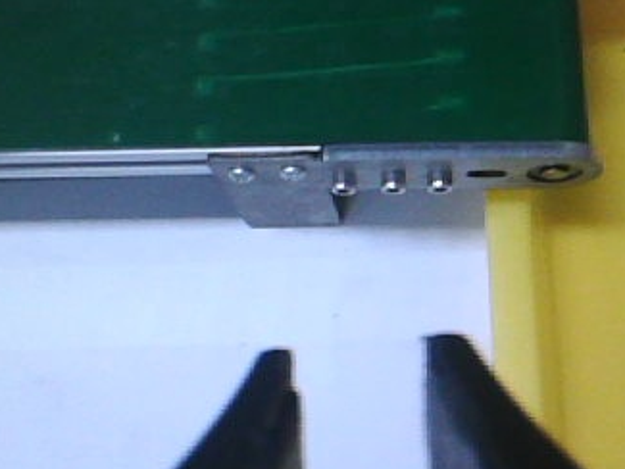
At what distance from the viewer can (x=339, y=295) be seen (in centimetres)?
33.5

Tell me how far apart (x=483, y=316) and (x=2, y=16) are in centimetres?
18.5

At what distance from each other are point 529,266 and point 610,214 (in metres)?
0.05

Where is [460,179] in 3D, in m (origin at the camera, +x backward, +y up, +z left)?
(-0.284, 0.017, -0.045)

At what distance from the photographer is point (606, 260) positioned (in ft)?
1.06

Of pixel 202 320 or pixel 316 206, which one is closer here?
pixel 316 206

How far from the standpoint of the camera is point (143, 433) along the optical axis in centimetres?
32.9

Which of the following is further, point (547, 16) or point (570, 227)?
point (570, 227)

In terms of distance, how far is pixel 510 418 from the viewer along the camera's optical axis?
0.09 metres

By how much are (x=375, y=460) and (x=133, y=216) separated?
0.12m

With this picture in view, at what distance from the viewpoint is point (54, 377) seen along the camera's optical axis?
33.8 centimetres

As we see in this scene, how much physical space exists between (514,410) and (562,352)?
0.23 metres

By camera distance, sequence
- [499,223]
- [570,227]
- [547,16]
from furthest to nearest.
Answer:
[570,227] → [499,223] → [547,16]

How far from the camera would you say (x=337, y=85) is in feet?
0.92

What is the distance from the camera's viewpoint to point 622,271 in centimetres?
32.2

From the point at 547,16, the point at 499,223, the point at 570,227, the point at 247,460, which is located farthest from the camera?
the point at 570,227

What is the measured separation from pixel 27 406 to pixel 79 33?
0.13m

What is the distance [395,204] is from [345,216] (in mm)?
19

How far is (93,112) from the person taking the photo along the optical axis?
0.29m

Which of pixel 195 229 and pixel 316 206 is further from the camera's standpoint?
pixel 195 229

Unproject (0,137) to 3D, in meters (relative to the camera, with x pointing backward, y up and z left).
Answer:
(-0.287, 0.029, 0.093)

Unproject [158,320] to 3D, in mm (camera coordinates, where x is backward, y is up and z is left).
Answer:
(-340, -30, 54)

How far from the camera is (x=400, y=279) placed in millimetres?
333
